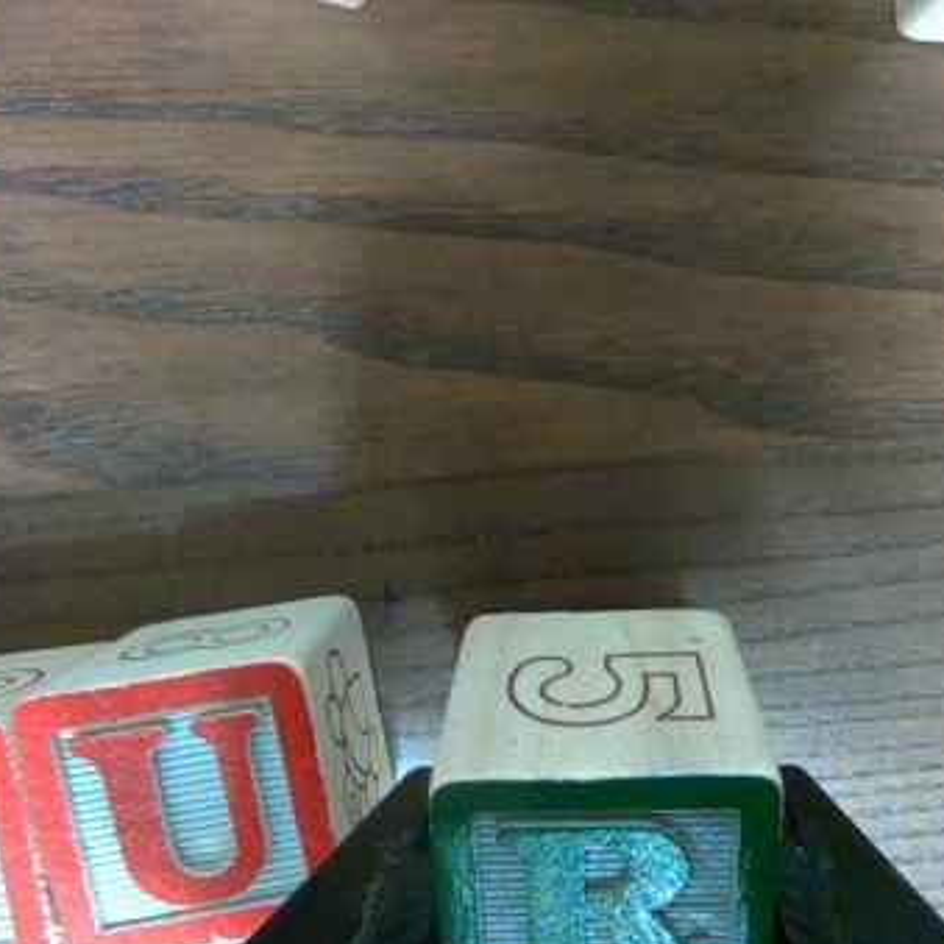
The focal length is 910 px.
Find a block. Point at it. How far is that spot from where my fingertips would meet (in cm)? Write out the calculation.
Where the fingertips would meet: pixel (581, 822), depth: about 9.5 cm
Block: pixel (605, 789), depth: about 7.6 cm
Ahead = object depth - fingertip depth = 7.6 - 9.5 = -1.9 cm
Right of the fingertips: about 0.2 cm
Down from the fingertips: about -1.0 cm
Total distance = sqrt(ahead^2 + right^2 + down^2) = sqrt((-1.9)^2 + 0.2^2 + (-1.0)^2) = 2.2 cm
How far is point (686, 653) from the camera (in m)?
0.095
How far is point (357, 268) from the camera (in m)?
0.117
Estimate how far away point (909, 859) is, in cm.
13.2
